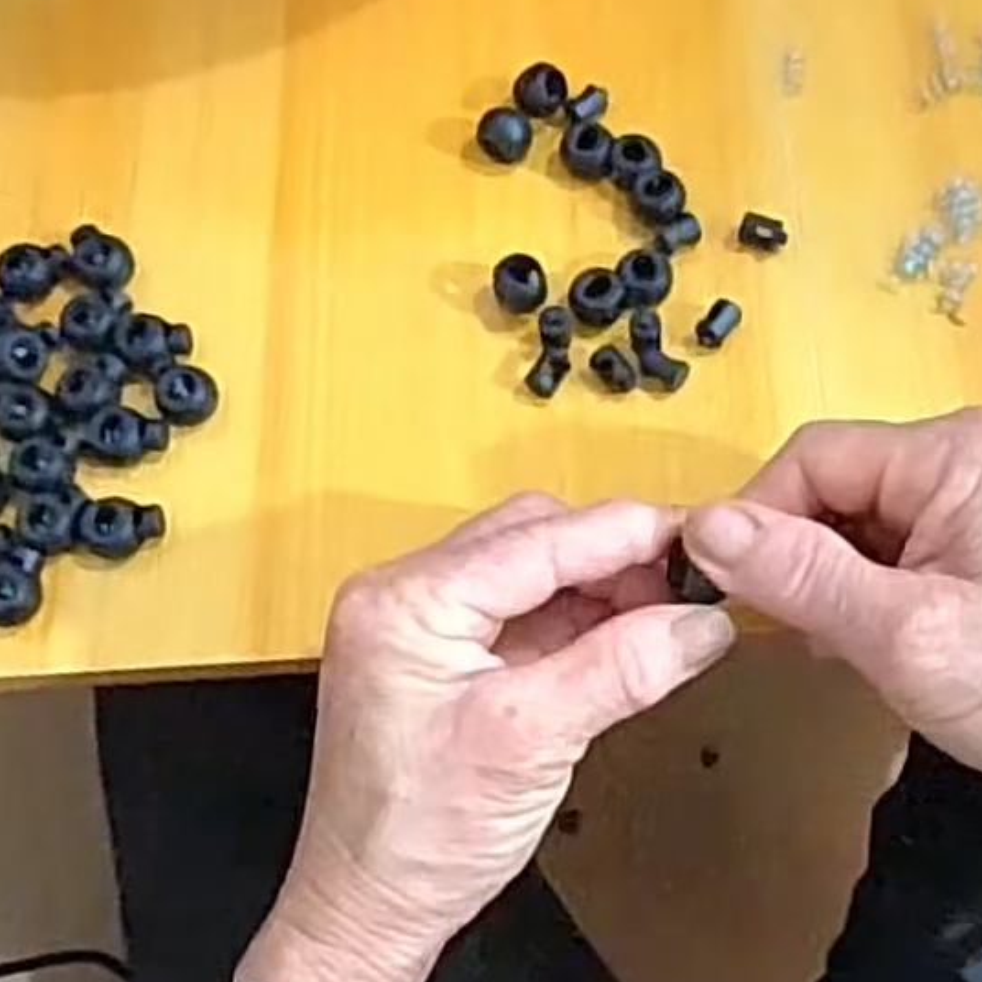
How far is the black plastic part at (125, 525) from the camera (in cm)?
36.6
